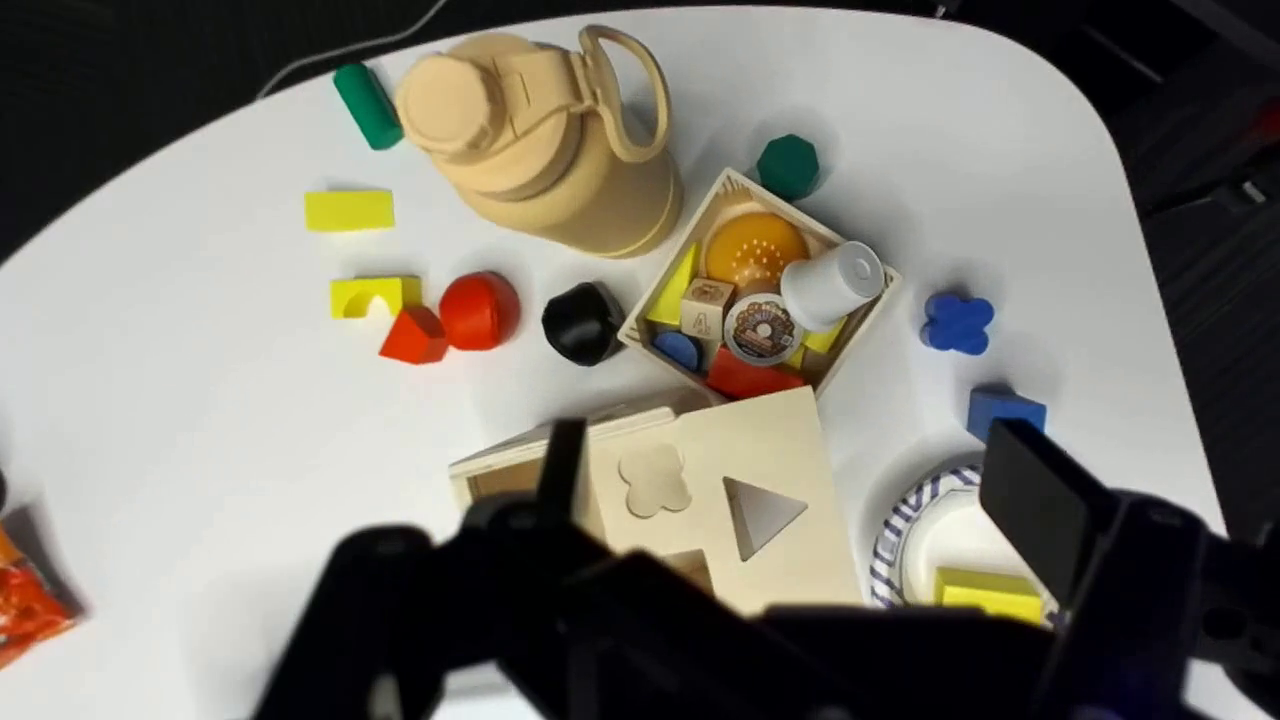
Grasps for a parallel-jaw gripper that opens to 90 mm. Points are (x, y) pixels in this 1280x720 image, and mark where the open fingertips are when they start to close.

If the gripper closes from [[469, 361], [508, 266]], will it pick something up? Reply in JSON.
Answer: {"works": true}

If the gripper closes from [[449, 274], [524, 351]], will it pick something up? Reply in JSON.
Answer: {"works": true}

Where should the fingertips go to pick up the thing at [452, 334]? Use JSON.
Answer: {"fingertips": [[483, 262], [485, 362]]}

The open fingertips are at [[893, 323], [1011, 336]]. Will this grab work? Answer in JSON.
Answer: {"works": true}

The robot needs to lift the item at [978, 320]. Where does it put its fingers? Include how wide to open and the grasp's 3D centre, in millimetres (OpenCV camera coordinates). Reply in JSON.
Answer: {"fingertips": [[907, 321], [996, 328]], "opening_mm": 57, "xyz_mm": [206, -26, 495]}

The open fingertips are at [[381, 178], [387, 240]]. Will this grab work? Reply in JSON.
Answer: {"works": false, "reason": "slips"}

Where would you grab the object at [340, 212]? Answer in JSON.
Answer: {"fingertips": [[344, 180], [349, 245]]}

